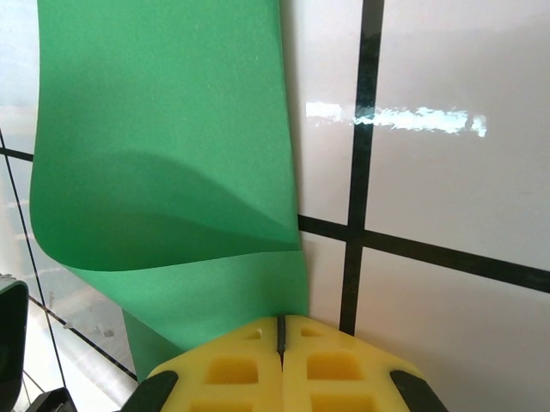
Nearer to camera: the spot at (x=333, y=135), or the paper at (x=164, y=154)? The spot at (x=333, y=135)
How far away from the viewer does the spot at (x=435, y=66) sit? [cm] About 5.7 cm
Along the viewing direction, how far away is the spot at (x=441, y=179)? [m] About 0.062 m
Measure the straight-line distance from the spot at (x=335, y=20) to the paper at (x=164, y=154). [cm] About 6.3 cm
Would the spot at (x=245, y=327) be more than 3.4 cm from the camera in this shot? Yep
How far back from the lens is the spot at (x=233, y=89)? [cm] About 8.3 cm
